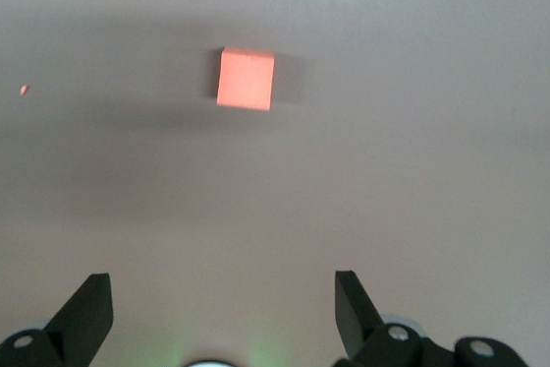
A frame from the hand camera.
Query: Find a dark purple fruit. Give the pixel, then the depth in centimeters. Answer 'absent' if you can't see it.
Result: absent
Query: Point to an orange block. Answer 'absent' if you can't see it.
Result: (245, 80)
